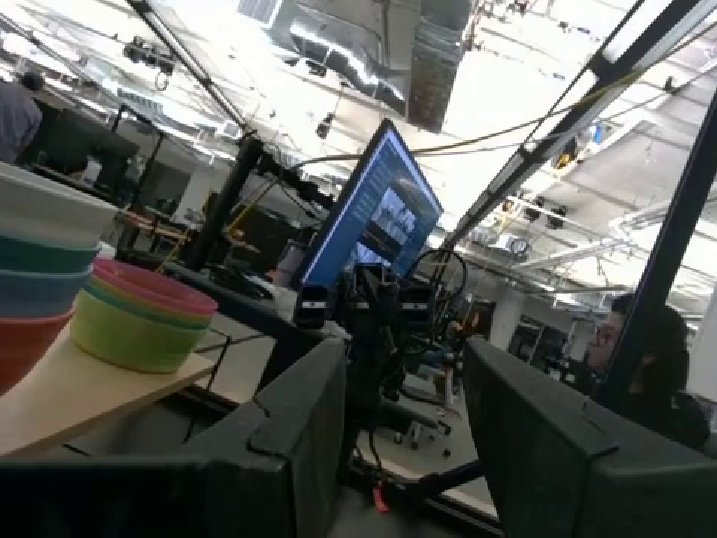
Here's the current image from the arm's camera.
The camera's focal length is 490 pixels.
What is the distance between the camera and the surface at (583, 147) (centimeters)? Maybe 344.7 centimeters.
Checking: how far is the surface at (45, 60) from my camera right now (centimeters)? Around 445.6 centimeters.
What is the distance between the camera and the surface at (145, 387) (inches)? 14.9 inches or so.
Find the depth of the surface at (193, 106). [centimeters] Its depth is about 463.7 centimeters.
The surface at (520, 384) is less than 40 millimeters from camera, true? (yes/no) no
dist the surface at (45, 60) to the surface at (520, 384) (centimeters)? approx 560.8 centimeters
